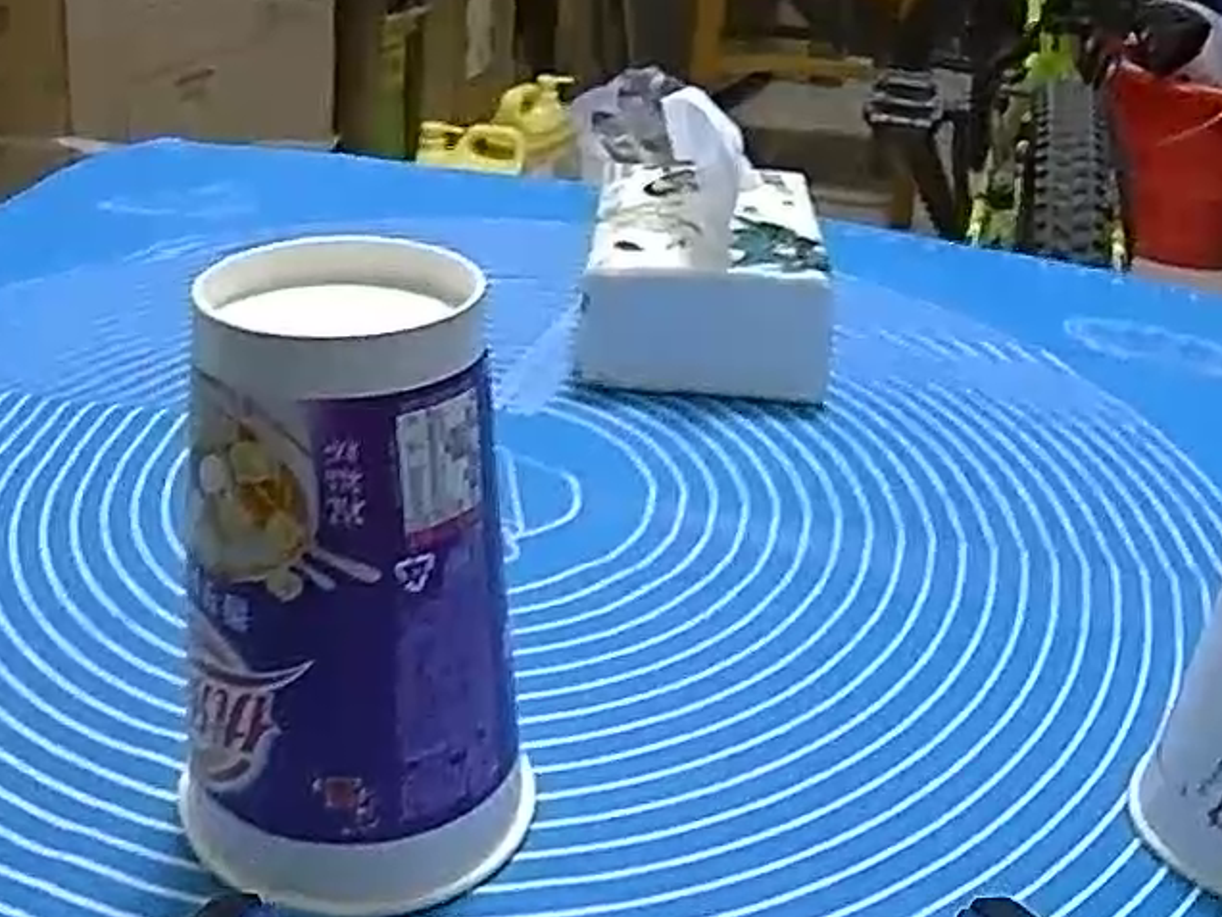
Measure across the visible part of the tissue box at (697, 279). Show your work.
Real size ≈ 8.7 cm
Opposite edges: (584, 271), (833, 290)
Size in the image = √((833 − 584)² + (290 − 271)²) = 250 px
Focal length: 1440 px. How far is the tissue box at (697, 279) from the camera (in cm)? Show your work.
Distance from the camera = focal length × real size ÷ size in the image = 1440 × 8.7 ÷ 250 = 50.1 cm
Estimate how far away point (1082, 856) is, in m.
0.32
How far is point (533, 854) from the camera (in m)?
0.31
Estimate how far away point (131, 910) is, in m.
0.28
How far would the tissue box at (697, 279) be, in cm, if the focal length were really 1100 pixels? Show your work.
Distance from the camera = focal length × real size ÷ size in the image = 1100 × 8.7 ÷ 250 = 38.3 cm
